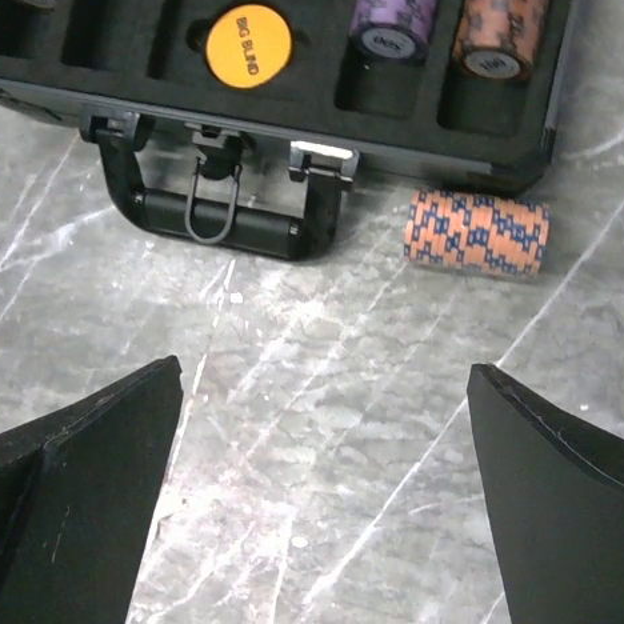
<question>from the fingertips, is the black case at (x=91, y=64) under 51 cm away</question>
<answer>yes</answer>
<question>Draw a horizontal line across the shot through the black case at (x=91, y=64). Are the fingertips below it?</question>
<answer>yes</answer>
